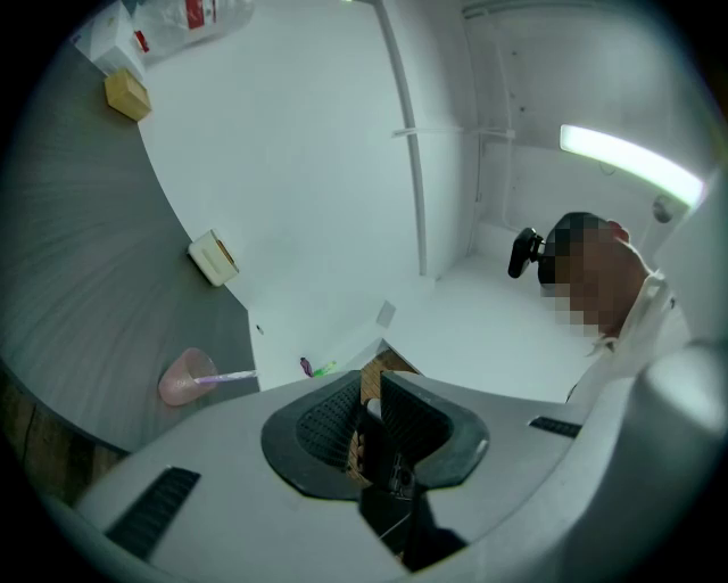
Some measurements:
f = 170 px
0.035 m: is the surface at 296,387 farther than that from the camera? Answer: yep
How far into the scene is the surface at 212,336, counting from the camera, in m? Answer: 0.36 m
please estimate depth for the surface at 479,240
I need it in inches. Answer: 69 in
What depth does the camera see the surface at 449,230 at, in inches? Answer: 56 in
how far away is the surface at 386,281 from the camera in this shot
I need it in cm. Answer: 127 cm
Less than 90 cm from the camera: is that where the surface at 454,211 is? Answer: nope
